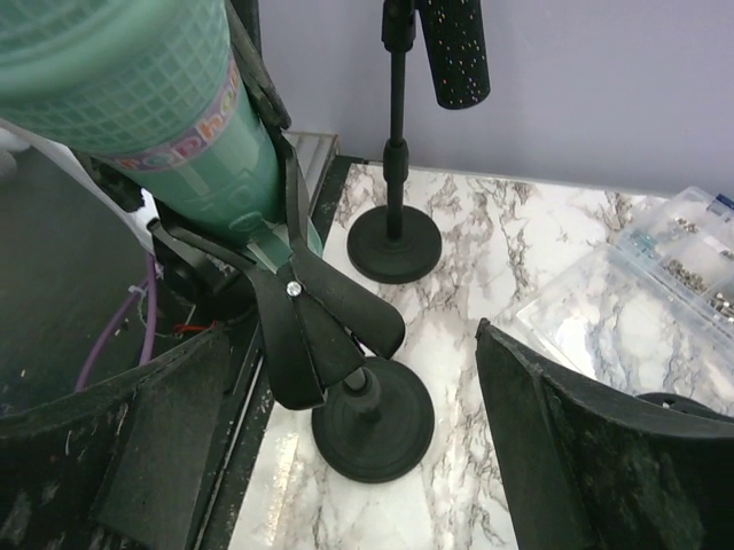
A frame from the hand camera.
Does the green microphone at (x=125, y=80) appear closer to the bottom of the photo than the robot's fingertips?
No.

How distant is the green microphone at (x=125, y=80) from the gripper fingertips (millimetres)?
Close to 102 mm.

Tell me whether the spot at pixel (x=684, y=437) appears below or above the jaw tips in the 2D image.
The spot at pixel (x=684, y=437) appears below the jaw tips in the 2D image.

